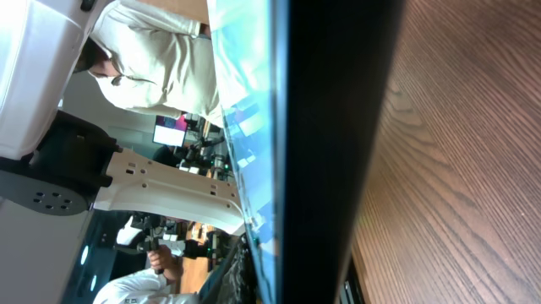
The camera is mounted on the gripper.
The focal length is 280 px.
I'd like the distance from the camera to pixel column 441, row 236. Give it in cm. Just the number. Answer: 28.9
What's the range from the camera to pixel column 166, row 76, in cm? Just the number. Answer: 92.6
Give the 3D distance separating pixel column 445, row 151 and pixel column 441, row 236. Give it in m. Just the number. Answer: 0.091
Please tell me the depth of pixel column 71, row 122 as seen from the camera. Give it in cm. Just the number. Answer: 30.6
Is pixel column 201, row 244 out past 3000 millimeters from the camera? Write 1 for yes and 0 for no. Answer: 0
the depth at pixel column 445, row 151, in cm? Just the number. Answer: 30.1
